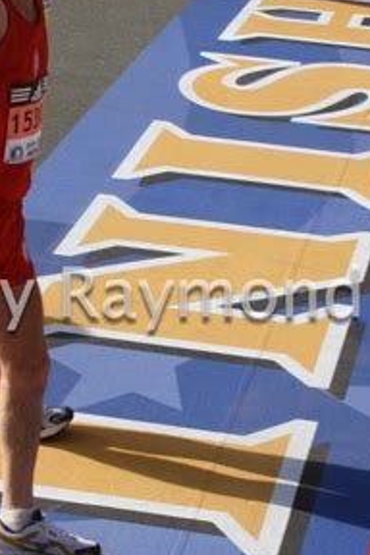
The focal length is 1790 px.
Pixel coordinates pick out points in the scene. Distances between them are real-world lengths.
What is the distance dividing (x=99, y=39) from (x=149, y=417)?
15.9 ft

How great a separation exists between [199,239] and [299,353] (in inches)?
45.9

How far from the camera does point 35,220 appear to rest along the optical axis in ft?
25.9

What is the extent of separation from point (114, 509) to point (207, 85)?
466 centimetres

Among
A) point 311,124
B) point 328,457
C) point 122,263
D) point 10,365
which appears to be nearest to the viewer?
point 10,365

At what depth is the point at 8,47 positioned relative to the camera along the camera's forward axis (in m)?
4.73

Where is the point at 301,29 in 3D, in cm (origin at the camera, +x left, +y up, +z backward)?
(-72, 153, -1112)

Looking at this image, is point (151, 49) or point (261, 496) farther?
point (151, 49)

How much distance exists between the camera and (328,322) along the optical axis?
23.2 feet

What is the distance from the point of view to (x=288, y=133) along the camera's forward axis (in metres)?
9.20

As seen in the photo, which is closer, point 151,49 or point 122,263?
point 122,263

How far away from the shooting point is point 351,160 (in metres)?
8.88

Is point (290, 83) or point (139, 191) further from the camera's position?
point (290, 83)

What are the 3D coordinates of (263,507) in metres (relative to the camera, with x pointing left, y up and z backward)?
(-0.25, -0.73, -5.67)

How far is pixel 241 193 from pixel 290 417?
2.25 metres

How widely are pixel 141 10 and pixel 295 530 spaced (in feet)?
20.7

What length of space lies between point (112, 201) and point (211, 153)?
2.83 feet

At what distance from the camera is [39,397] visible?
508 cm

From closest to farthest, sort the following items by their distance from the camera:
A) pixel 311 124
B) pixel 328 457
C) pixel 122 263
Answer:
pixel 328 457
pixel 122 263
pixel 311 124

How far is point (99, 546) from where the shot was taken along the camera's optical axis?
531 centimetres

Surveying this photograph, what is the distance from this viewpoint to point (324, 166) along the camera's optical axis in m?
8.76

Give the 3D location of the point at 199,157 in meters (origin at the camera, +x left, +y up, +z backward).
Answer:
(-0.07, 0.59, -8.77)

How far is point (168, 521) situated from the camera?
5.56m
